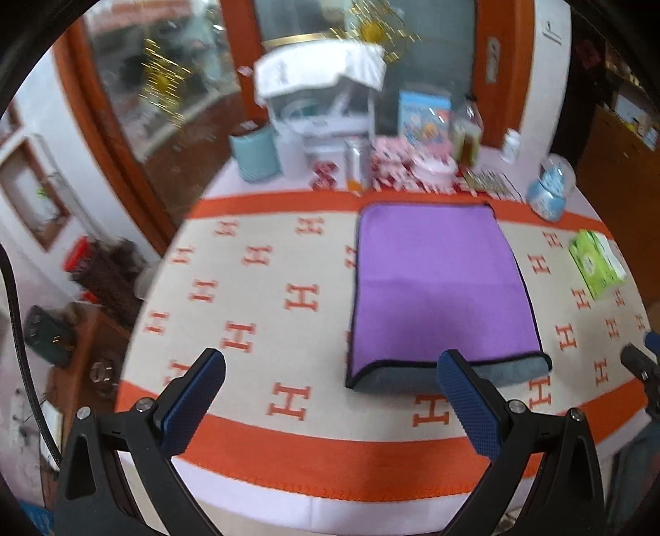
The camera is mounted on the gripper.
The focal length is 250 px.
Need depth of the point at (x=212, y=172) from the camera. 93.5 centimetres.
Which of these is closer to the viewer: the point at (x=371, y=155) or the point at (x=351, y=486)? The point at (x=351, y=486).
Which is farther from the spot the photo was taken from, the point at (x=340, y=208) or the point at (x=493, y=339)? The point at (x=340, y=208).
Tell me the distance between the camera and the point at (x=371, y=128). 52.9 centimetres.
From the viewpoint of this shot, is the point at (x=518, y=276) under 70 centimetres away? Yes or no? Yes.
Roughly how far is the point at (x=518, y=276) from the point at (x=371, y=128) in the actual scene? 45.9 centimetres.
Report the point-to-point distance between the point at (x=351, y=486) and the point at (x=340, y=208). 45.1 centimetres.
